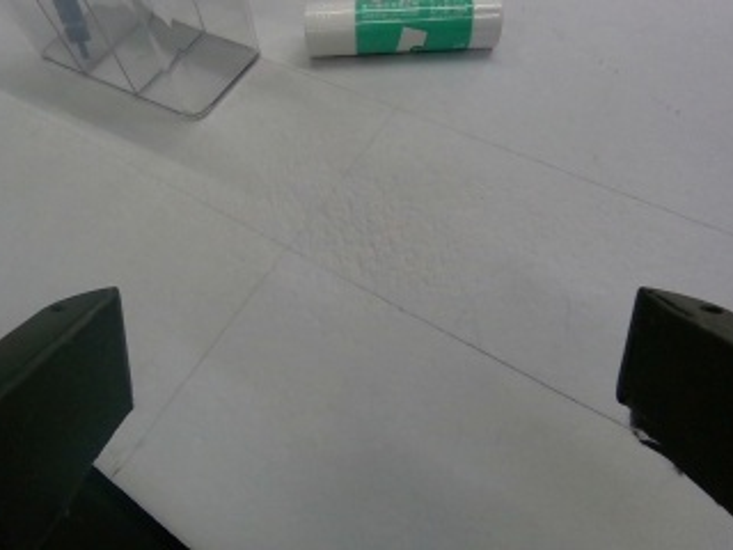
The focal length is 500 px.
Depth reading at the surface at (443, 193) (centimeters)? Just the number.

22.1

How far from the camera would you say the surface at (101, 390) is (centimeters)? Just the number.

7.7

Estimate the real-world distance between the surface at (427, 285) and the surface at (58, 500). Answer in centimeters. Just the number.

15.3

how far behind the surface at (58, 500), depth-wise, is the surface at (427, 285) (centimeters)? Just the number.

13.5

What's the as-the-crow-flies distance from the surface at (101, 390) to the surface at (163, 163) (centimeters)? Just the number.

18.4

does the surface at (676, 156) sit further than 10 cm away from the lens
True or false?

True.

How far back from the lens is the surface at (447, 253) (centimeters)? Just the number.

20.7

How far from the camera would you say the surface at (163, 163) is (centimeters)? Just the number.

23.6

